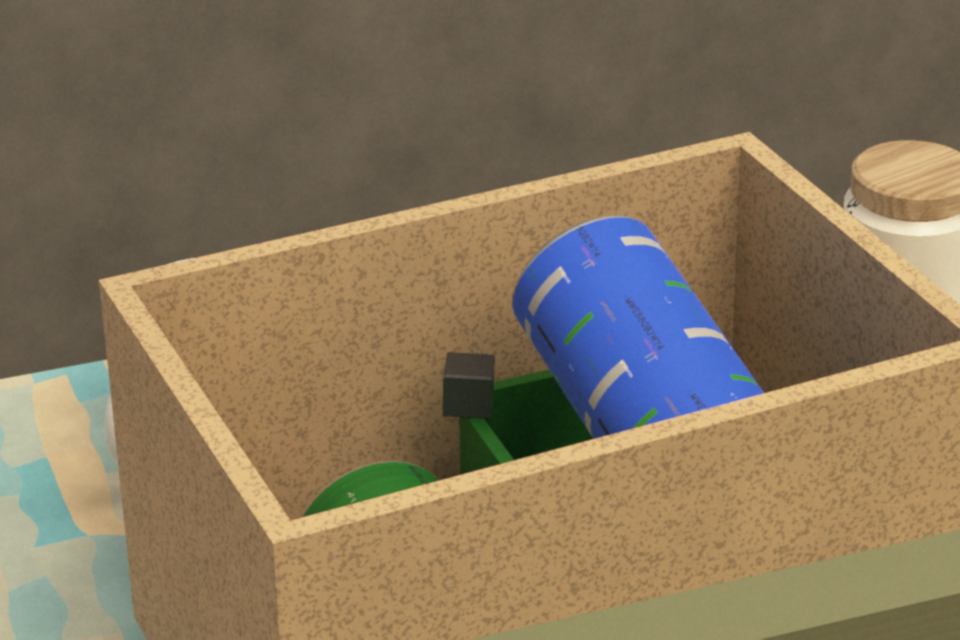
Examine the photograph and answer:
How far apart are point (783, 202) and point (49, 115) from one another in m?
0.604

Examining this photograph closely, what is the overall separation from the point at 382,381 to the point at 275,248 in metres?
0.086

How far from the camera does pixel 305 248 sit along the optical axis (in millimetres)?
1059

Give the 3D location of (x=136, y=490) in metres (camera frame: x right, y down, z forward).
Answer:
(-0.142, 0.070, 1.062)

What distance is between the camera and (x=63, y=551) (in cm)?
116.7

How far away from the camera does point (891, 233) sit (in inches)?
48.71

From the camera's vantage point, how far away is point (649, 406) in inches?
38.97

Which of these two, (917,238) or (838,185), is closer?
(917,238)

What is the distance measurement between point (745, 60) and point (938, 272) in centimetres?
48.5

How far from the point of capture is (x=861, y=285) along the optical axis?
1059 mm

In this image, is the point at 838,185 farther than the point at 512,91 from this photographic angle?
Yes

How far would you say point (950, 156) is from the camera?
126.1cm

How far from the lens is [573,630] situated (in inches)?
20.56

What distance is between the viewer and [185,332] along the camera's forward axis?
1.054 metres

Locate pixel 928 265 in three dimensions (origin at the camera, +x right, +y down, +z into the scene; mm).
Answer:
(217, -26, 1243)

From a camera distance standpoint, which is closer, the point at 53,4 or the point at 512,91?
the point at 53,4

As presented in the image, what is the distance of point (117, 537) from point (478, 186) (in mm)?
567
